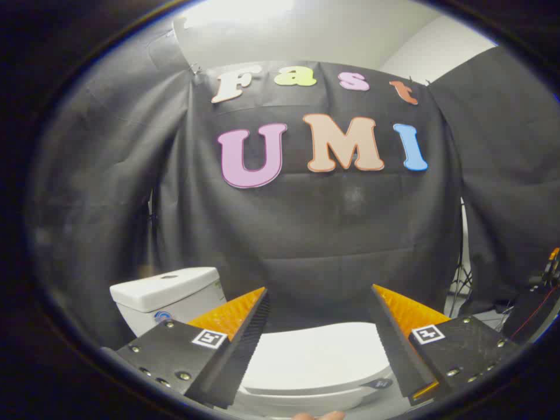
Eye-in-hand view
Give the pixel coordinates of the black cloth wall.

314,233

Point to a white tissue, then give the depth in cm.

I can't see the white tissue here.

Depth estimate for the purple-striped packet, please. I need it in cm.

I can't tell, because I don't see any purple-striped packet.

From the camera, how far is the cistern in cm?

27.3 centimetres.

